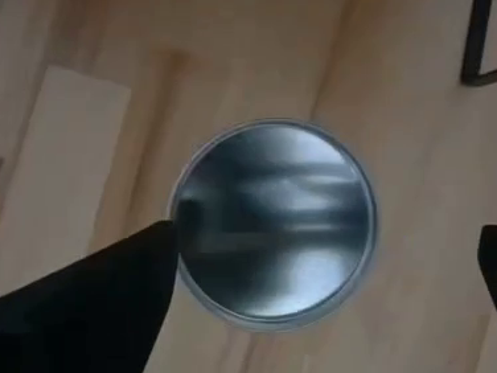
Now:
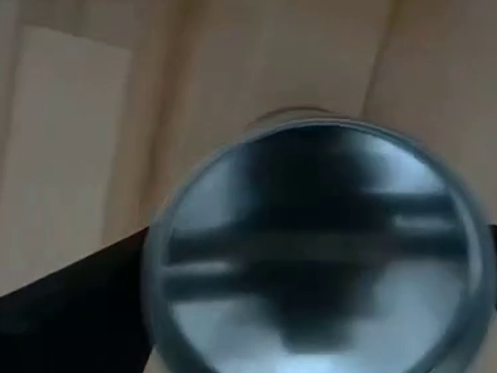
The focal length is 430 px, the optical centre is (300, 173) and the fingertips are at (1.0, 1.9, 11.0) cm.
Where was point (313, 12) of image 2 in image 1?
[269, 69]
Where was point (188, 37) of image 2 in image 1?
[176, 81]
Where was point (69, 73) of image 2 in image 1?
[79, 102]
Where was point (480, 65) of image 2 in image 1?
[387, 113]
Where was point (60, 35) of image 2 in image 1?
[74, 73]
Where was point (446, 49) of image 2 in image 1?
[363, 100]
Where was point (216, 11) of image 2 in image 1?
[199, 63]
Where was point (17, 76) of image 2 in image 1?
[36, 102]
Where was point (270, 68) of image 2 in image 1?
[236, 107]
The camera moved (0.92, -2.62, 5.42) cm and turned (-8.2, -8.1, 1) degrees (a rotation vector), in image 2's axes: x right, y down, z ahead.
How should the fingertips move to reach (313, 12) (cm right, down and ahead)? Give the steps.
In image 1: (269, 69)
Lens distortion: small, but the shift is too small to rely on once the turn is undone
Depth ~ 16.6 cm
Right of the camera = (x - centre x) * depth / focal length = (313 - 300) * 16.6 / 430 = 0.5 cm
Down from the camera = (y - centre y) * depth / focal length = (12 - 173) * 16.6 / 430 = -6.2 cm
Offset = (right, down, depth) - fingertips = (0.5, -6.2, 16.6) - (1.0, 1.9, 11.0) = (-0.5, -8.1, 5.6) cm
Is that point where the fingertips would close? no
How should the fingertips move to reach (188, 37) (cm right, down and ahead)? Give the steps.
In image 1: (176, 81)
Lens distortion: small
Corrected for the turn = (176, 81) rotated by (8.2, 8.1, -1) degrees = (234, 20)
Disparity in x = 234 - 188 = 46 px
Pixels from centre = 234 - 300 = -66 px
Depth = (focal length * move right - pixels from centre * move ahead) / disparity = (430 * 0.92 - (-66) * 5.42) / 46 = (395.6 - (-357.72)) / 46 = 753.32 / 46 = 16.4 cm
Right of the camera = (x - centre x) * depth / focal length = (188 - 300) * 16.4 / 430 = -4.3 cm
Down from the camera = (y - centre y) * depth / focal length = (37 - 173) * 16.4 / 430 = -5.2 cm
Offset = (right, down, depth) - fingertips = (-4.3, -5.2, 16.4) - (1.0, 1.9, 11.0) = (-5.3, -7.1, 5.4) cm
Is that point where the fingertips would close? no
